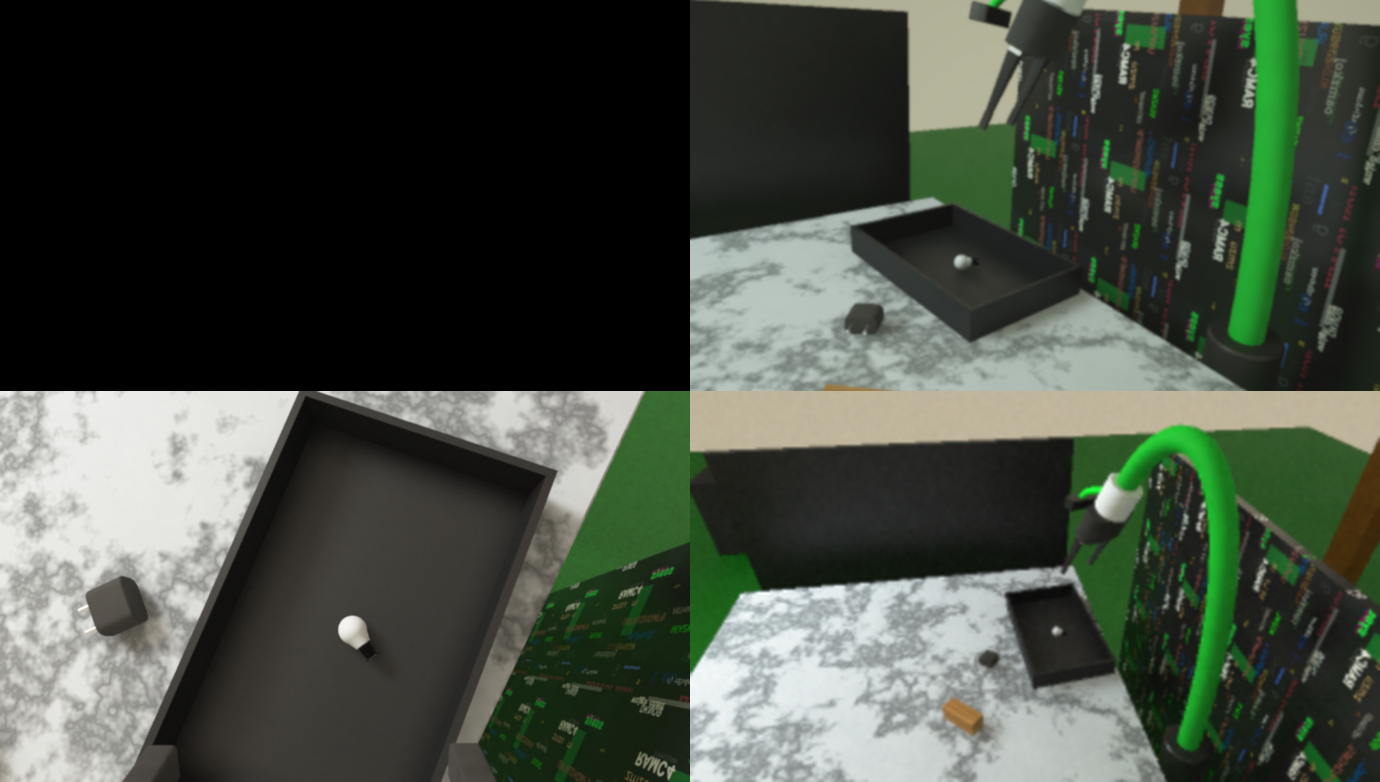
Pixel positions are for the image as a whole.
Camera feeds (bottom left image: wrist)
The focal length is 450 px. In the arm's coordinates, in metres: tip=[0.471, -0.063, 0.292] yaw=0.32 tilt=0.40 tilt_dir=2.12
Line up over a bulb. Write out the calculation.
Bulb: pixel (356, 635)
Spot straight below the gripper: (365, 690)
Gap right in the image ≈ -0.004 m
Gap up in the image ≈ 0.040 m
Image right, in the arm's axes = (cos(yaw), sin(yaw)) = (cos(0.32), sin(0.32)) = (0.949, 0.315)
Image up, in the arm's axes = (-sin(yaw), cos(yaw)) = (-0.315, 0.949)
Move = gap right × image right + gap up × image up = -0.004 × (0.949, 0.315) + 0.040 × (-0.315, 0.949) = (-0.016, 0.037) m
Target = tip + move = (0.471, -0.063) + (-0.016, 0.037) = (0.455, -0.026) m
Distance to move = √((-0.016)² + 0.037²) = 0.040 m
Already lined up (within 0.02 m)? 0.040 ≥ 0.02, so no
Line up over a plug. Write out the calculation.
Plug: pixel (114, 607)
Spot straight below the gripper: (365, 690)
Gap right in the image ≈ -0.189 m
Gap up in the image ≈ 0.065 m
Image right, in the arm's axes = (cos(yaw), sin(yaw)) = (cos(0.32), sin(0.32)) = (0.949, 0.315)
Image up, in the arm's axes = (-sin(yaw), cos(yaw)) = (-0.315, 0.949)
Move = gap right × image right + gap up × image up = -0.189 × (0.949, 0.315) + 0.065 × (-0.315, 0.949) = (-0.200, 0.002) m
Target = tip + move = (0.471, -0.063) + (-0.200, 0.002) = (0.271, -0.061) m
Distance to move = √((-0.200)² + 0.002²) = 0.200 m
Already lined up (within 0.02 m)? 0.200 ≥ 0.02, so no
